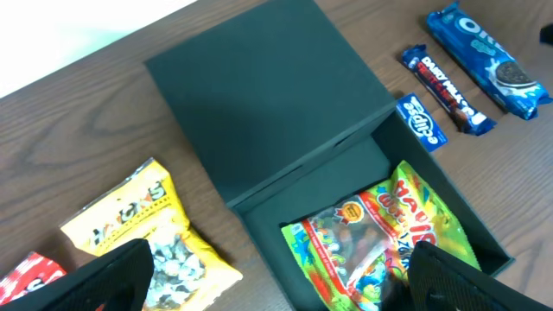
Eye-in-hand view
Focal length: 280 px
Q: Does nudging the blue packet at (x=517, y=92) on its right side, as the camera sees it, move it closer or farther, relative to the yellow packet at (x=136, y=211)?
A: closer
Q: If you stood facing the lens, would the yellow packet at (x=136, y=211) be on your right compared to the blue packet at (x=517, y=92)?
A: yes
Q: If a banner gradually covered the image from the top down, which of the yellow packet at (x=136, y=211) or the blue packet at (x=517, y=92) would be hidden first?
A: the blue packet
